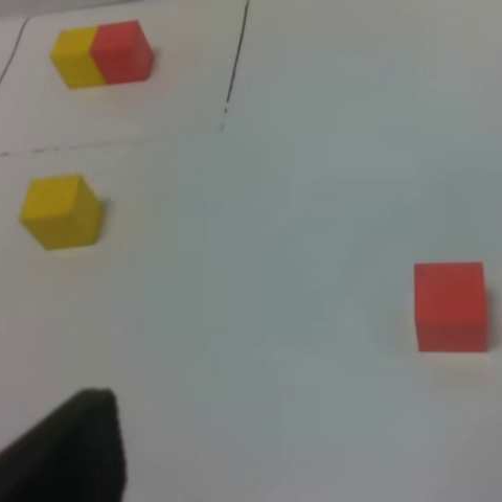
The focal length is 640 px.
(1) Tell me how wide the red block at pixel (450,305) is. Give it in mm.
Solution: 41mm
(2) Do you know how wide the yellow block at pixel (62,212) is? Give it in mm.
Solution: 62mm
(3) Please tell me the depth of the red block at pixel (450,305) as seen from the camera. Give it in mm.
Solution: 363mm
